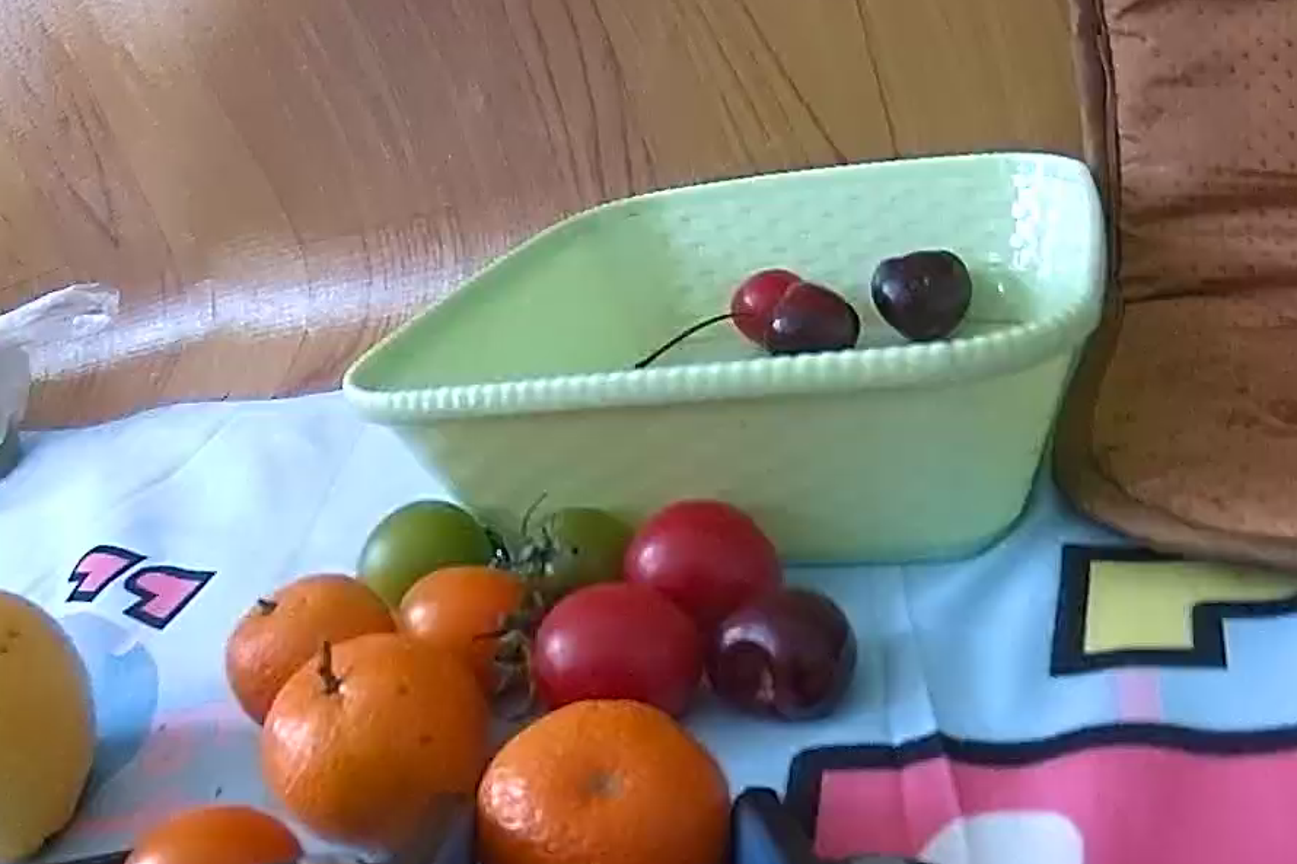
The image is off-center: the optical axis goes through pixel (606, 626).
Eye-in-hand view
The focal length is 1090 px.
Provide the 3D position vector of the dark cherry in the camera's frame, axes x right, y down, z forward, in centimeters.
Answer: 3.1, 1.6, 18.2
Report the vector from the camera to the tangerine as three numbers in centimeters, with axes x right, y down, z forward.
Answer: 0.1, 3.2, 12.9
